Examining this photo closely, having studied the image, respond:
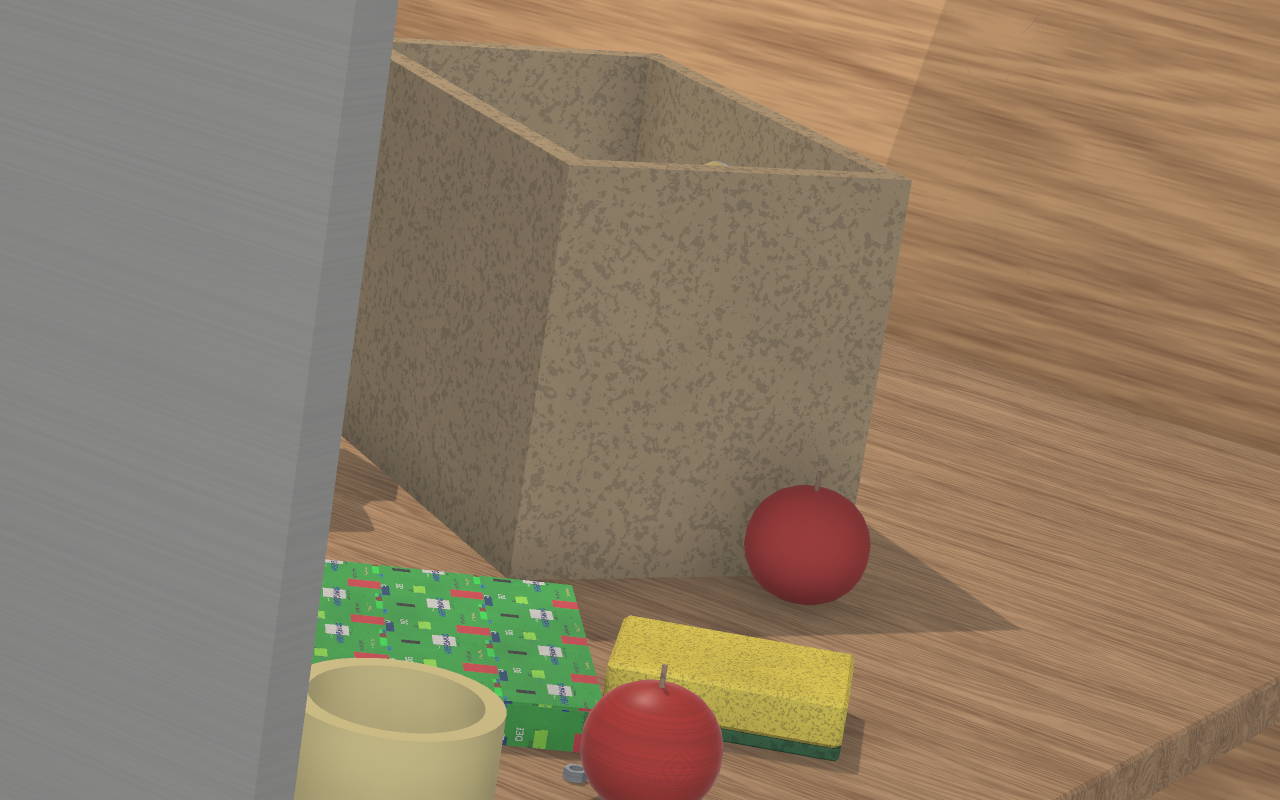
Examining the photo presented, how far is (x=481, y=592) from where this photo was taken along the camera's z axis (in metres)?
1.696

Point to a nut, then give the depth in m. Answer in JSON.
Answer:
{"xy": [574, 773], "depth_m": 1.533}

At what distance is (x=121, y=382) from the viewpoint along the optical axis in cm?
103.5

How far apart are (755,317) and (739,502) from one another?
4.02 inches

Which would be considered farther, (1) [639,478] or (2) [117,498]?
(1) [639,478]

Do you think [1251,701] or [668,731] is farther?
[1251,701]

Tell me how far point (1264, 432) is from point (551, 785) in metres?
0.871

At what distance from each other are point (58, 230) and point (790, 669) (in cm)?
66.5

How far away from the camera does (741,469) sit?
1.827 metres

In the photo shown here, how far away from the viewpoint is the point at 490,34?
2.547m

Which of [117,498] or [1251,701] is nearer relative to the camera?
[117,498]

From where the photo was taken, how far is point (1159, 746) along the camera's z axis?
1.696 metres

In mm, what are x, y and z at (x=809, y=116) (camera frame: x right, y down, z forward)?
(118, -197, 2411)

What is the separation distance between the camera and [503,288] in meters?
1.794

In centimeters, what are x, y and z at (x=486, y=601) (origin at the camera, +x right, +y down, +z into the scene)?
(-7.4, 9.8, 168.5)

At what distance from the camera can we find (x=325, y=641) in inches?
62.92

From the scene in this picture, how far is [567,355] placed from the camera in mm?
1759

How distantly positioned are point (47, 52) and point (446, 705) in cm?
53.3
